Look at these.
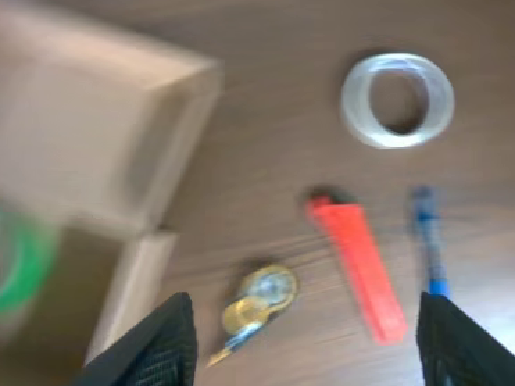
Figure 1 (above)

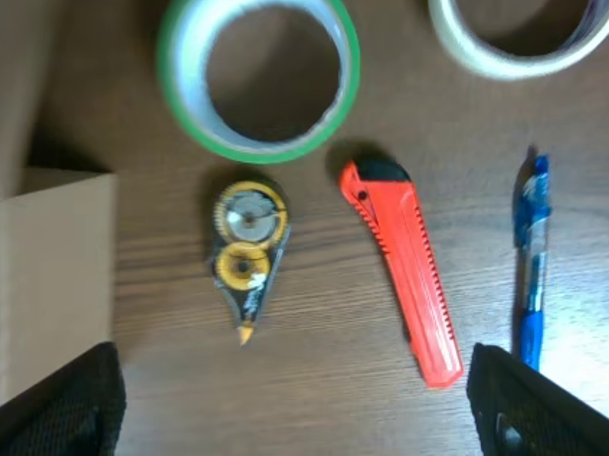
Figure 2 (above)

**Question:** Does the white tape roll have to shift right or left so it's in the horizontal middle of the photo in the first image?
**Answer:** left

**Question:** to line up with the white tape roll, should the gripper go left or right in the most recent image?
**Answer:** right

